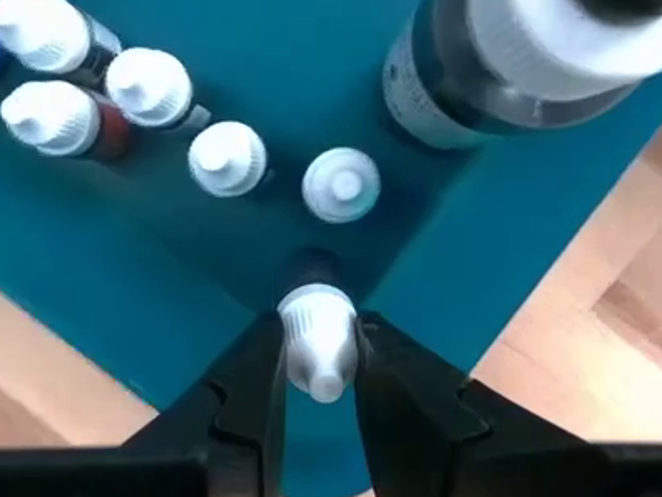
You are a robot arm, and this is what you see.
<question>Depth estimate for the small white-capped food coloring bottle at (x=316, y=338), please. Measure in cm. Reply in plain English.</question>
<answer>The small white-capped food coloring bottle at (x=316, y=338) lies at roughly 9.7 cm from the camera.</answer>
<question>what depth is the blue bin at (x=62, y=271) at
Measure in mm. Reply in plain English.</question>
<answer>From the viewpoint of this photo, the blue bin at (x=62, y=271) is 123 mm away.</answer>
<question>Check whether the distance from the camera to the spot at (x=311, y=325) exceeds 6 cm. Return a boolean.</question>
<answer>True</answer>
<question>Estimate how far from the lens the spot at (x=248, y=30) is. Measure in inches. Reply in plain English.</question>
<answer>The distance between the lens and the spot at (x=248, y=30) is 6.2 in.</answer>
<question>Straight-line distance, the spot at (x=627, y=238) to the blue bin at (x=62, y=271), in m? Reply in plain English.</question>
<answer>distance from the spot at (x=627, y=238) to the blue bin at (x=62, y=271) is roughly 0.156 m</answer>
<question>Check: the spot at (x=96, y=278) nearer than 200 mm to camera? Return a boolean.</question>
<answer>True</answer>
